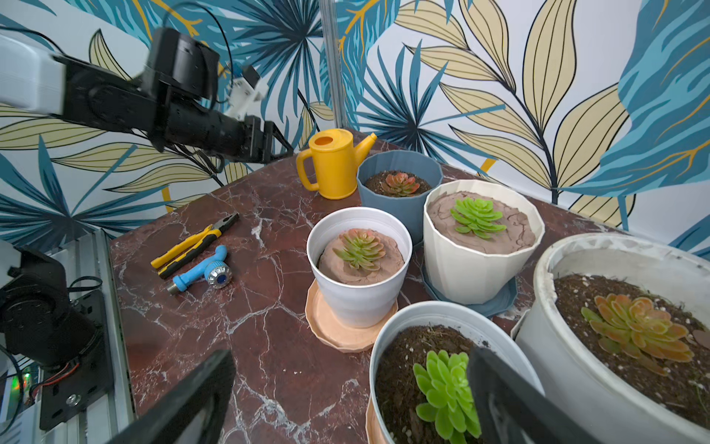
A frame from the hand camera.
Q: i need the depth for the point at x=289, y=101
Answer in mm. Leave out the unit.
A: 764
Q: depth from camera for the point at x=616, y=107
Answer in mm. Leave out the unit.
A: 398
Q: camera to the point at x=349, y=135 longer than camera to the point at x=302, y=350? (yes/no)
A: Yes.
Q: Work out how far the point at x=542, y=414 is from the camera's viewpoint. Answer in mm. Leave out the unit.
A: 63
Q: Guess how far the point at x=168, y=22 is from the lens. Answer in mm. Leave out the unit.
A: 513
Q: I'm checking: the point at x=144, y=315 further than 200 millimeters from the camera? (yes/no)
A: Yes.
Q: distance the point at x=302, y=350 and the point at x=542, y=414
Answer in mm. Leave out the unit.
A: 327
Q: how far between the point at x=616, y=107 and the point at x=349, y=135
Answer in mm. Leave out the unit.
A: 447
